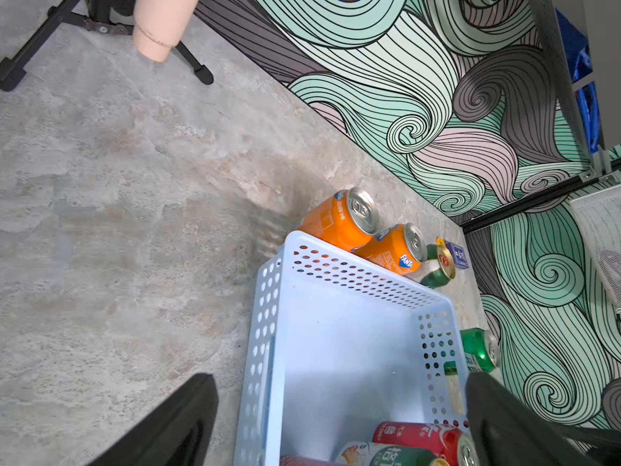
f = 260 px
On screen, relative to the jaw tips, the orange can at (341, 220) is higher.
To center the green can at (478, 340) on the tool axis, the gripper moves 218 mm to the right and 233 mm down.
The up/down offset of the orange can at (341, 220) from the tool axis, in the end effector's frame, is 22 mm down.
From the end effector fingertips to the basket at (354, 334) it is 284 mm.
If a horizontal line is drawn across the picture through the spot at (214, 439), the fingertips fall above it.
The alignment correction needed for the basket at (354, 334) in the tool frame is 20 mm to the right and 192 mm down.
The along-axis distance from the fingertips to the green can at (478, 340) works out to 235 mm.
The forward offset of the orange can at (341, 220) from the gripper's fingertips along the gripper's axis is 192 mm.
